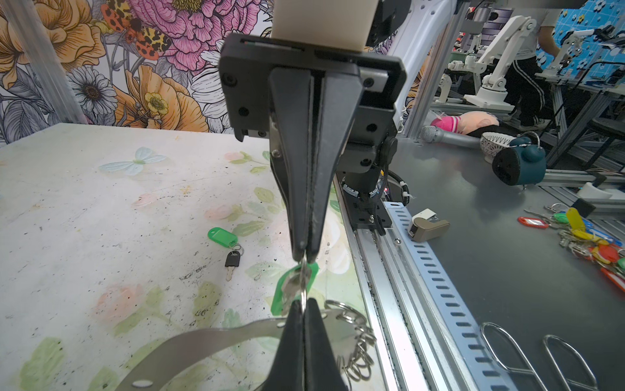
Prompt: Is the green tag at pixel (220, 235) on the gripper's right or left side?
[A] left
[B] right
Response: [A] left

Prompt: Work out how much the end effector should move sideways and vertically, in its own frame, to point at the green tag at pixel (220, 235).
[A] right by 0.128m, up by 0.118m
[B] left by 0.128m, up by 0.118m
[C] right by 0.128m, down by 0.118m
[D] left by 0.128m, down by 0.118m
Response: [D] left by 0.128m, down by 0.118m

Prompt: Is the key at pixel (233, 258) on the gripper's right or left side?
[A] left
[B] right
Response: [A] left

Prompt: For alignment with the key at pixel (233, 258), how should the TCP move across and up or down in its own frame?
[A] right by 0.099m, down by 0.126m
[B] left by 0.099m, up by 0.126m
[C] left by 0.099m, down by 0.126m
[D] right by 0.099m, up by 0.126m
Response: [C] left by 0.099m, down by 0.126m

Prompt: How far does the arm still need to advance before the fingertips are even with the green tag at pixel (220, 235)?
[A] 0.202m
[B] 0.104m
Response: [A] 0.202m

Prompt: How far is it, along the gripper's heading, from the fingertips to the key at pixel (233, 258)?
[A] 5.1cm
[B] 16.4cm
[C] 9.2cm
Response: [B] 16.4cm

